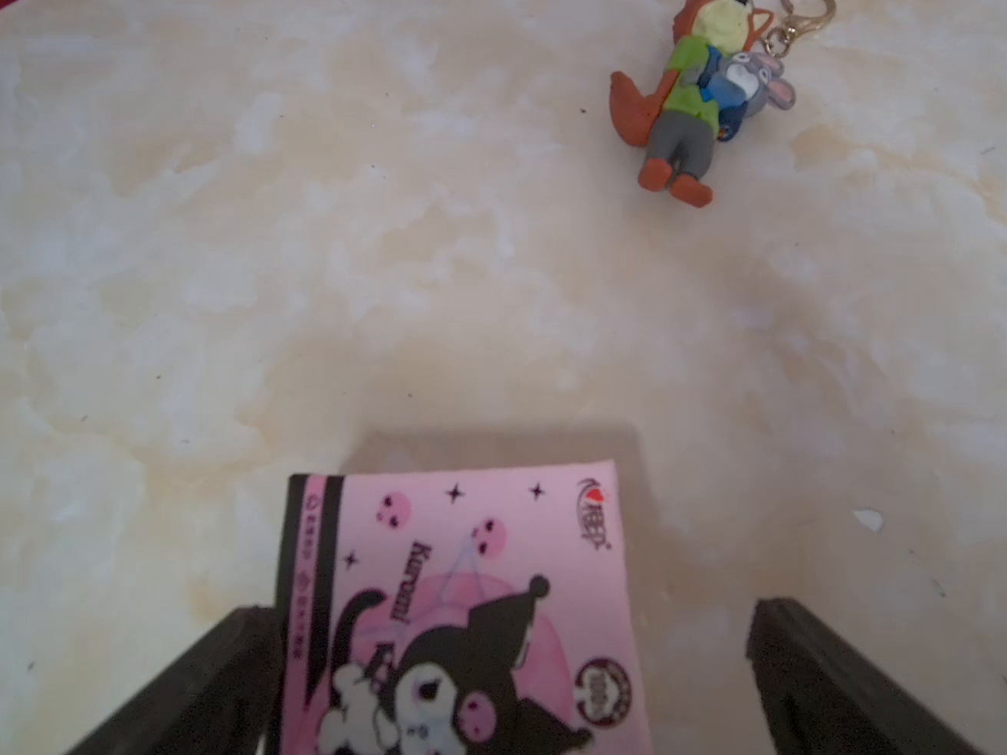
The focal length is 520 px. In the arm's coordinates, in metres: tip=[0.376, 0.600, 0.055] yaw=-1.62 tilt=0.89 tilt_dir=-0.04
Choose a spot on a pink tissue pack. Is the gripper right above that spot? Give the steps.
Pink tissue pack: at (456, 624)
Going straight down, the gripper lands at: (509, 645)
Offset right in the image ≈ -0.011 m
Offset up in the image ≈ 0.003 m
Image right, in the arm's axes = (cos(yaw), sin(yaw)) = (cos(-1.62), sin(-1.62)) = (-0.049, -0.999)
Image up, in the arm's axes = (-sin(yaw), cos(yaw)) = (0.999, -0.049)
Move = offset right · image right + offset up · image up = -0.011 · (-0.049, -0.999) + 0.003 · (0.999, -0.049) = (0.004, 0.011) m
Goal = tip + move = (0.376, 0.600) + (0.004, 0.011) = (0.380, 0.611) m
Distance to move = √(0.004² + 0.011²) = 0.012 m
Lined up (within 0.02 m)? 0.012 < 0.02, so yes
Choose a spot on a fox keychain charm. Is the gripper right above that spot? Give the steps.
Fox keychain charm: at (693, 90)
Going straight down, the gripper lands at: (509, 645)
Offset right in the image ≈ 0.055 m
Offset up in the image ≈ 0.142 m
Image right, in the arm's axes = (cos(yaw), sin(yaw)) = (cos(-1.62), sin(-1.62)) = (-0.049, -0.999)
Image up, in the arm's axes = (-sin(yaw), cos(yaw)) = (0.999, -0.049)
Move = offset right · image right + offset up · image up = 0.055 · (-0.049, -0.999) + 0.142 · (0.999, -0.049) = (0.139, -0.062) m
Goal = tip + move = (0.376, 0.600) + (0.139, -0.062) = (0.515, 0.538) m
Distance to move = √(0.139² + (-0.062)²) = 0.152 m
Lined up (within 0.02 m)? 0.152 ≥ 0.02, so no
